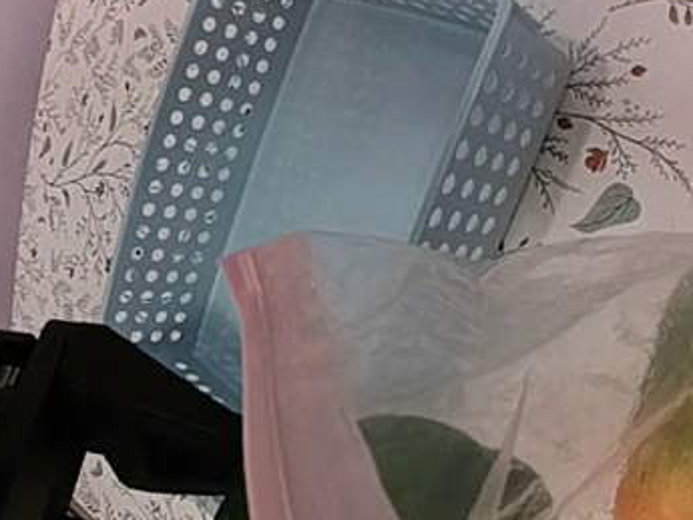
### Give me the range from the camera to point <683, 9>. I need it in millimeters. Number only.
274

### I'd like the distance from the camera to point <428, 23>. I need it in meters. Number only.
0.366

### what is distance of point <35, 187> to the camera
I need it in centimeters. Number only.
71.0

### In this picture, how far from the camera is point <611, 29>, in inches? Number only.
11.7

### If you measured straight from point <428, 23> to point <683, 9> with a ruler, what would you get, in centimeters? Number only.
14.1

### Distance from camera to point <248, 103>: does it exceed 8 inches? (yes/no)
Yes.

